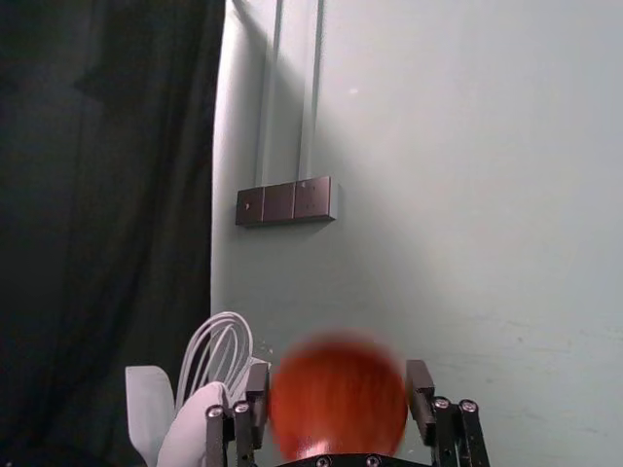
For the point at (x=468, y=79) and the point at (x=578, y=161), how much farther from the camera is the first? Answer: 11.8 cm
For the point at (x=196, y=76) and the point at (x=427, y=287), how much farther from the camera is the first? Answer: 31.7 cm
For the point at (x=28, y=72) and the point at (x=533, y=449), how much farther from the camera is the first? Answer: 15.3 cm
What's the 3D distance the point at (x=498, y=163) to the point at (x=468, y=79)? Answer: 18.2 cm
